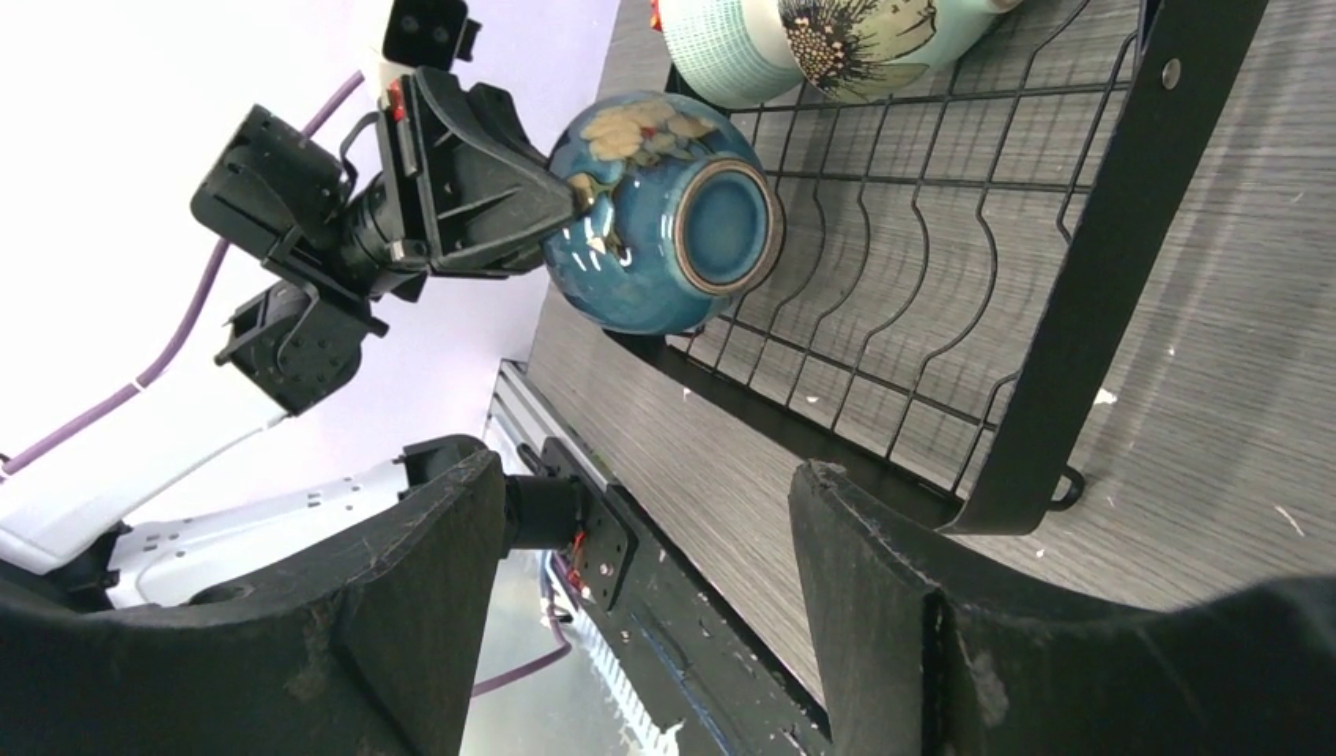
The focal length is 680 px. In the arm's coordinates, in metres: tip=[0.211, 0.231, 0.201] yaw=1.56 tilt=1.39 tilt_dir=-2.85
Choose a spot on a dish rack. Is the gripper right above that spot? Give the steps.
Dish rack: at (980, 192)
Where the gripper would land: (999, 515)
Error right in the image ≈ -0.014 m
Error up in the image ≈ 0.148 m
Image right, in the arm's axes = (cos(yaw), sin(yaw)) = (cos(1.56), sin(1.56)) = (0.011, 1.000)
Image up, in the arm's axes = (-sin(yaw), cos(yaw)) = (-1.000, 0.011)
Move = error right · image right + error up · image up = -0.014 · (0.011, 1.000) + 0.148 · (-1.000, 0.011) = (-0.148, -0.012) m
Goal = tip + move = (0.211, 0.231) + (-0.148, -0.012) = (0.063, 0.219) m
Distance to move = √((-0.148)² + (-0.012)²) = 0.148 m
Lined up (within 0.02 m)? 0.148 ≥ 0.02, so no
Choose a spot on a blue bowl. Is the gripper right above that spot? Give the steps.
Blue bowl: at (665, 251)
Where the gripper would land: (999, 515)
Error right in the image ≈ -0.094 m
Error up in the image ≈ 0.122 m
Image right, in the arm's axes = (cos(yaw), sin(yaw)) = (cos(1.56), sin(1.56)) = (0.011, 1.000)
Image up, in the arm's axes = (-sin(yaw), cos(yaw)) = (-1.000, 0.011)
Move = error right · image right + error up · image up = -0.094 · (0.011, 1.000) + 0.122 · (-1.000, 0.011) = (-0.123, -0.093) m
Goal = tip + move = (0.211, 0.231) + (-0.123, -0.093) = (0.088, 0.138) m
Distance to move = √((-0.123)² + (-0.093)²) = 0.154 m
Lined up (within 0.02 m)? 0.154 ≥ 0.02, so no
